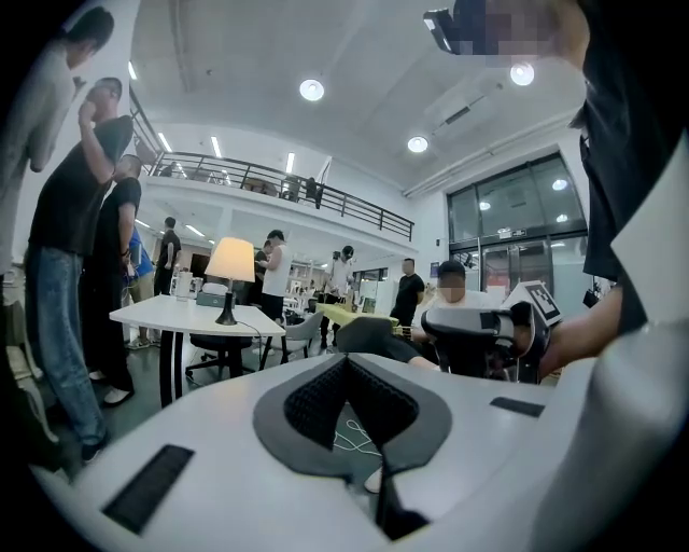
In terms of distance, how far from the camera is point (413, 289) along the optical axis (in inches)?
92.79

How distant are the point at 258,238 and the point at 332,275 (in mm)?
2997

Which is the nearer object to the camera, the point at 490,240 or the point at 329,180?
the point at 490,240

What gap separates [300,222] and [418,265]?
3.608 m

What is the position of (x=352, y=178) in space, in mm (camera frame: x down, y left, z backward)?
(-2931, -281, -4482)

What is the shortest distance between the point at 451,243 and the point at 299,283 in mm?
4240

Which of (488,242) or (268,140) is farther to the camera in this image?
(268,140)

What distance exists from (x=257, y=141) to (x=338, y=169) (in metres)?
2.698

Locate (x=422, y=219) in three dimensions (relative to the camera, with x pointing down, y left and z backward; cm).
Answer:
(-180.9, -256.8, -480.2)

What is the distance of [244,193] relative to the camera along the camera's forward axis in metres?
3.010

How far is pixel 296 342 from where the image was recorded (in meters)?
1.379

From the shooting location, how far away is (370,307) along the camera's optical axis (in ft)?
6.585

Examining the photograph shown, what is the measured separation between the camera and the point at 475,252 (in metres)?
3.402

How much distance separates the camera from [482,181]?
3.209 metres

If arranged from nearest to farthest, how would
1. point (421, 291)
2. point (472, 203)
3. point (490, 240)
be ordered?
point (421, 291) < point (490, 240) < point (472, 203)

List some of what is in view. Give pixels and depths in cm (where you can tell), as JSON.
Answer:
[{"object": "white table", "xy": [178, 315]}, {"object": "seated person", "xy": [452, 293], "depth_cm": 100.3}, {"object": "lamp", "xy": [229, 265], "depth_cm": 54.7}]

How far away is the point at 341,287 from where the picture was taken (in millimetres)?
2626

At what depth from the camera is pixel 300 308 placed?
374.7cm
